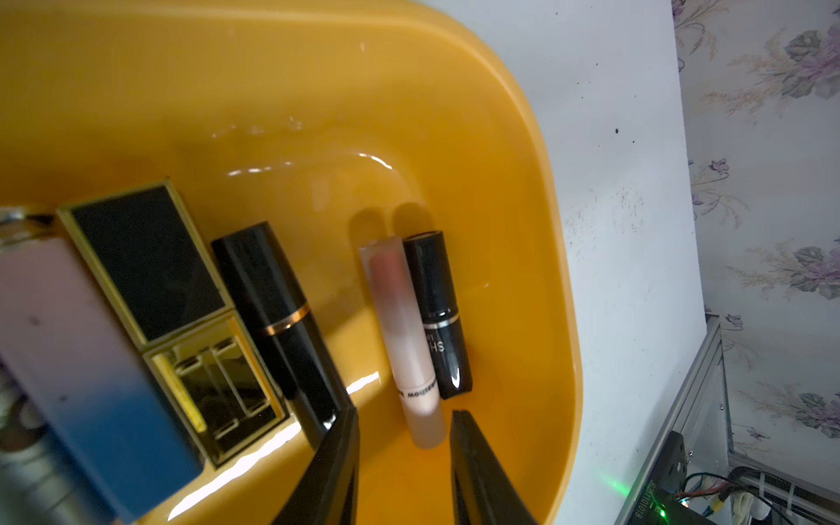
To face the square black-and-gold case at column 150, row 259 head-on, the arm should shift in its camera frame up.
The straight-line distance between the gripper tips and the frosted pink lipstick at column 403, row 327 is 1.6 inches.
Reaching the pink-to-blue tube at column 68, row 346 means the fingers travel 3.3 inches to the left, 1.5 inches up and 0.3 inches back.
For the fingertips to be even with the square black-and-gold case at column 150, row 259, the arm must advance 0.3 inches.
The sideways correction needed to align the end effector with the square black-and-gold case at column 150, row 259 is 2.8 inches to the left.
